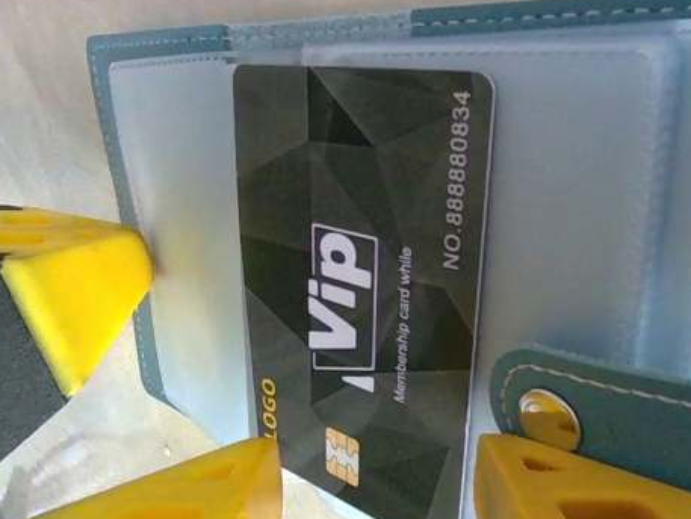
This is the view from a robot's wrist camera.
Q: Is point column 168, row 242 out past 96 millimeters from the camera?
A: yes
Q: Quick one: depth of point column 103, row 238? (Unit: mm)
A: 143 millimeters
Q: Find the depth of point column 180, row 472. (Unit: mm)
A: 80 millimeters
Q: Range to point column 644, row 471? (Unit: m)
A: 0.075 meters
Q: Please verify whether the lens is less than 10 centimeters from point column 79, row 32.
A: no
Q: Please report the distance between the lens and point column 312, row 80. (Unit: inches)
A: 4.0 inches
